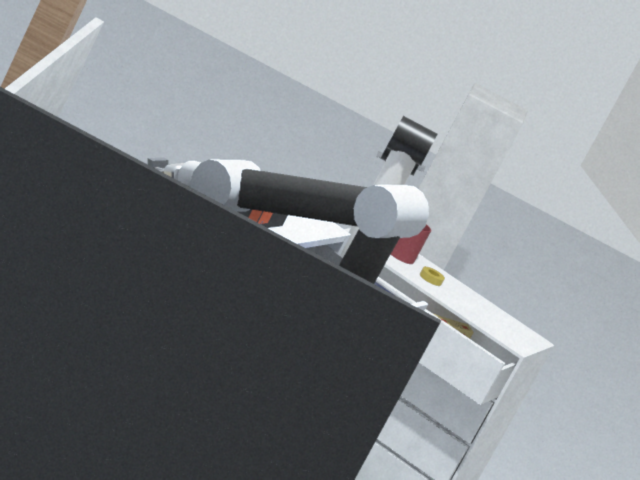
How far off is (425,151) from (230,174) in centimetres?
72.1

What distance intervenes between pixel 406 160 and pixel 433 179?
88.83 inches

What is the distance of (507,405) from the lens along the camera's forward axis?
20.756 feet

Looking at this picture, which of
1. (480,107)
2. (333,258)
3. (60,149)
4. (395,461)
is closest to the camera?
(60,149)

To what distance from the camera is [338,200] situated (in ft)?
15.40

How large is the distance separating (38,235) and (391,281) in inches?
75.17

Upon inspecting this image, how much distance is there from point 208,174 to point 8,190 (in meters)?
0.38

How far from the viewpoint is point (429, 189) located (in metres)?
7.63

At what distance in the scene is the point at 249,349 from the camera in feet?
15.34

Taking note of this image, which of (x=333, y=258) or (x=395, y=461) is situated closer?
(x=333, y=258)

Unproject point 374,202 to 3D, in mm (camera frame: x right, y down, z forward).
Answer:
(99, -68, 4656)

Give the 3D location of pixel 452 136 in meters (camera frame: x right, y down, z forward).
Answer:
(0.393, -0.307, 7.575)

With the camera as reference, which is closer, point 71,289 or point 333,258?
point 71,289

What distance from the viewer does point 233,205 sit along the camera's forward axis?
477.6 cm

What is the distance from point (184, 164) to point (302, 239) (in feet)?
1.40

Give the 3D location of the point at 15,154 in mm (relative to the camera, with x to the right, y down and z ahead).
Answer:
(-554, -156, 4647)

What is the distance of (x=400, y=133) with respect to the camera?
535.0cm

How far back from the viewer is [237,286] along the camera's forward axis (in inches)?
182.94

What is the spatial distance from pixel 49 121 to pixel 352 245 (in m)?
0.60

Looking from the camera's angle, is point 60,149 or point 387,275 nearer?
point 60,149

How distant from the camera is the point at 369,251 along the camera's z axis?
15.383ft

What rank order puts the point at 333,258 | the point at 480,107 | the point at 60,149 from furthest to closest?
the point at 480,107 → the point at 333,258 → the point at 60,149

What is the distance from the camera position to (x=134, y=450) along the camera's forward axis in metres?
4.77
